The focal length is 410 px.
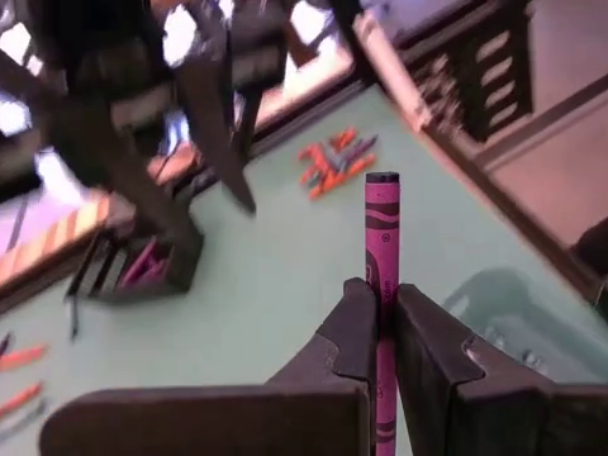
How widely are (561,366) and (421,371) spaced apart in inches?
10.94

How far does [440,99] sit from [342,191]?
0.217m

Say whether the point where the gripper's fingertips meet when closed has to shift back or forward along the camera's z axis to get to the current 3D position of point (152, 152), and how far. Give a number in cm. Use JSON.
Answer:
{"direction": "forward", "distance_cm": 13.1}

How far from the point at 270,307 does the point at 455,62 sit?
0.416 m

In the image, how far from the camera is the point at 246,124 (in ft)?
0.806

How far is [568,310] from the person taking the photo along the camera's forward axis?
30.0 centimetres

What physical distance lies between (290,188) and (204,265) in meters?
0.155

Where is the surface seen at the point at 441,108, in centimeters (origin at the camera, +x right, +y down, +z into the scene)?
(20.5, -17.9, 59.5)

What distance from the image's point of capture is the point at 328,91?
2.198 feet

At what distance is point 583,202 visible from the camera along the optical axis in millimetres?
1165

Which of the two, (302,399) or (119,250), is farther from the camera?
(119,250)

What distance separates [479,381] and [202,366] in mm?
429

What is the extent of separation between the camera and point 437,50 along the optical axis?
0.545 metres

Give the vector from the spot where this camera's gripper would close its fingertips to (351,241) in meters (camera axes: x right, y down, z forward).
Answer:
(0.033, -0.005, 0.358)

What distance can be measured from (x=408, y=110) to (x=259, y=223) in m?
0.247

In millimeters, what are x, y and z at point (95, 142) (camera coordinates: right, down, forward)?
(-100, -41, 208)

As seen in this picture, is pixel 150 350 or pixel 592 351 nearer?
pixel 592 351

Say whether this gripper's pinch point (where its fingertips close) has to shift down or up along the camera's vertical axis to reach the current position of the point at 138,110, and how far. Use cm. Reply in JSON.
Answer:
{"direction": "up", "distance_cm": 8.3}

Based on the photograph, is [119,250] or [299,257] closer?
[299,257]

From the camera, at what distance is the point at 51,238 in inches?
28.59

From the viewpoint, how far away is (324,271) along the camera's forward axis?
454 millimetres

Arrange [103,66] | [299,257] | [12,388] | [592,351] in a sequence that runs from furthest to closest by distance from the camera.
1. [12,388]
2. [299,257]
3. [592,351]
4. [103,66]

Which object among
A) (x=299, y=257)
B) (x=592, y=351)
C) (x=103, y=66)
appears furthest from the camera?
(x=299, y=257)

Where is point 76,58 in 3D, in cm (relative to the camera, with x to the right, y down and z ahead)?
(-11.4, -8.5, 21.8)

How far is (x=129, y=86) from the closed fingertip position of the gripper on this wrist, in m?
0.187

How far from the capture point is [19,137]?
8.24 inches

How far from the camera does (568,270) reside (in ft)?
1.054
